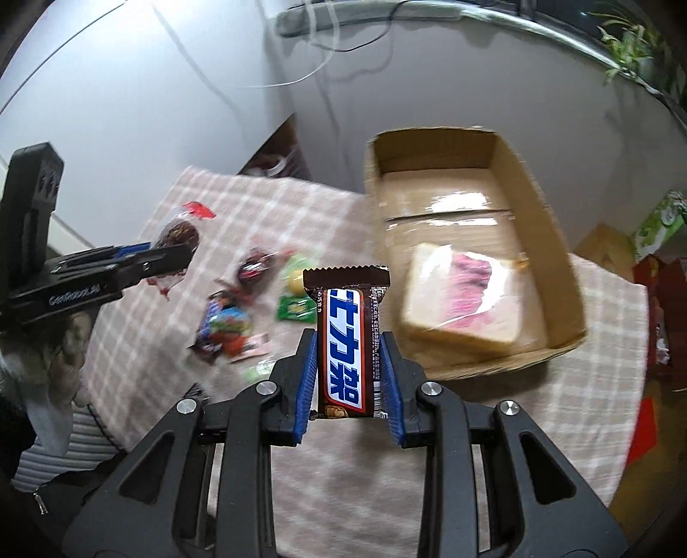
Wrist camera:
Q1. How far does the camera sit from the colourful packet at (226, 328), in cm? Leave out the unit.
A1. 24.3

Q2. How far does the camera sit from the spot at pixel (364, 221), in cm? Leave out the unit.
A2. 29.6

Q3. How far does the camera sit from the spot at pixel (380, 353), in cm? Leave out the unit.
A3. 10.6

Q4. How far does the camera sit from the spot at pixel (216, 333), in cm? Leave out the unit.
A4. 24.2

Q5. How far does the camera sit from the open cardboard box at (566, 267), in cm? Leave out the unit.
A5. 17.4

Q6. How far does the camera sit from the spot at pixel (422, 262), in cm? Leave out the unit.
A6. 21.9

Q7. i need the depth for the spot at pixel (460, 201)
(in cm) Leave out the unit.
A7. 28.1

